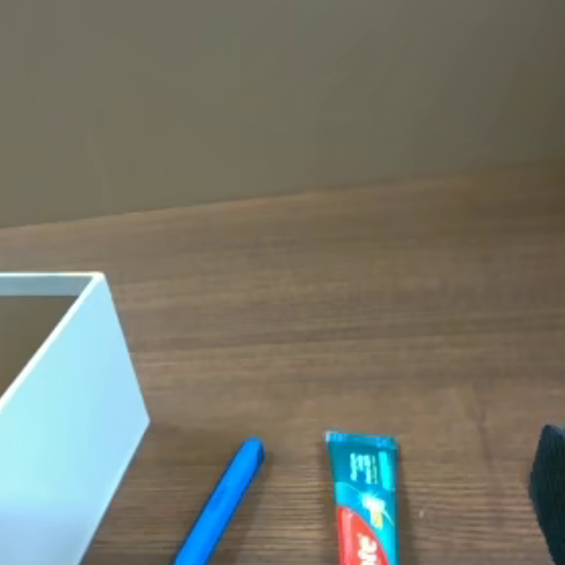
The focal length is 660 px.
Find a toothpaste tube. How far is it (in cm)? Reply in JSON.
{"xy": [365, 454], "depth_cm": 31.7}
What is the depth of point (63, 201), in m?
0.657
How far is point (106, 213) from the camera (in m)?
0.658
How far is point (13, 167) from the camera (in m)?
0.644
